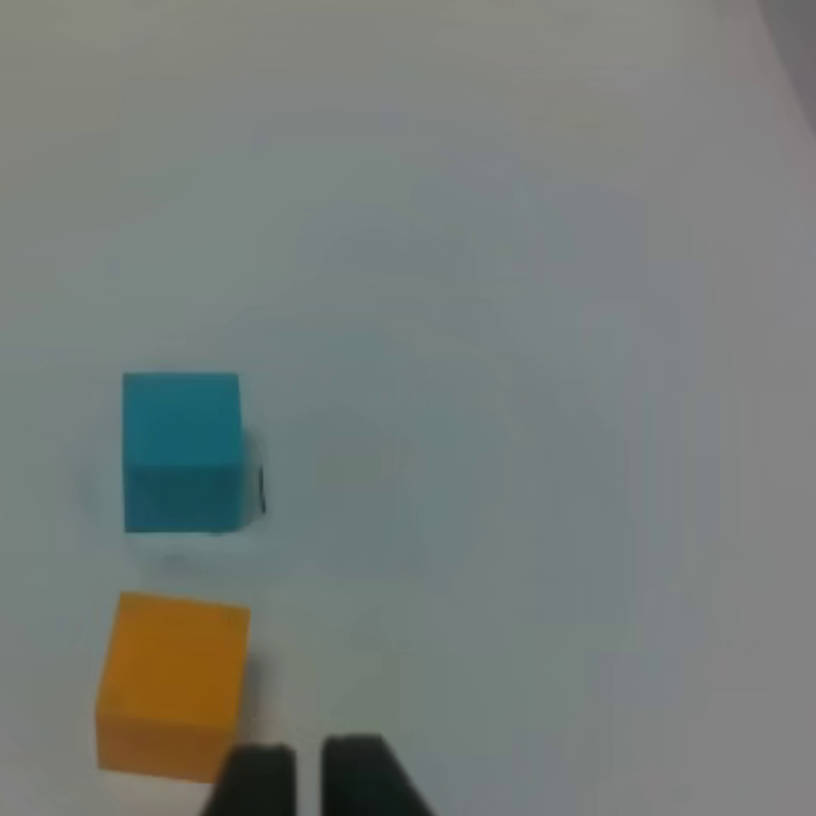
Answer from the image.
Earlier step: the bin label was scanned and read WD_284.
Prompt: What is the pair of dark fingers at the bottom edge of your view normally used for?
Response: Gripping and picking up objects.

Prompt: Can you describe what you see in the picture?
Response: A teal block and an orange block sit on a plain greyish surface, with two dark gripper fingertips at the bottom edge.

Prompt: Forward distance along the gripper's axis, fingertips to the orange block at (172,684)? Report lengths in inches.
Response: 8.2

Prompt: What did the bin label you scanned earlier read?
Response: The bin label read WD_284.

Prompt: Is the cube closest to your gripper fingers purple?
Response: No, it's orange.

